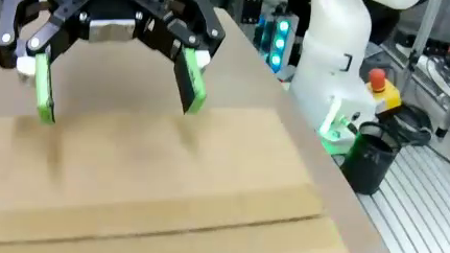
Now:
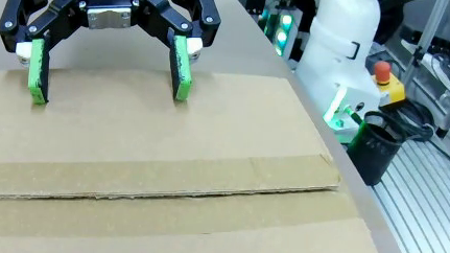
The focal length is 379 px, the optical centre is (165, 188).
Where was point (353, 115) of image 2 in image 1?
[349, 125]
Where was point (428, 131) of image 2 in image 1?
[426, 134]
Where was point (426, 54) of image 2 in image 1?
[421, 57]
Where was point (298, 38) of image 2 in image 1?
[295, 43]
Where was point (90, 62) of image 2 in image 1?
[89, 91]
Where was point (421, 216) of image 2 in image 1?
[420, 222]
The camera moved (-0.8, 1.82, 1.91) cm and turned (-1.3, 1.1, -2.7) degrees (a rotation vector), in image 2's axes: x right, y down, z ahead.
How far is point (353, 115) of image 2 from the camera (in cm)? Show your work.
Match in image 1: (349, 125)
Lens distortion: too large to triangulate
Estimated depth ≈ 62.7 cm
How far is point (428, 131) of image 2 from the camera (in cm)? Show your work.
Match in image 1: (426, 134)
Lens distortion: too large to triangulate
Estimated depth ≈ 70.2 cm
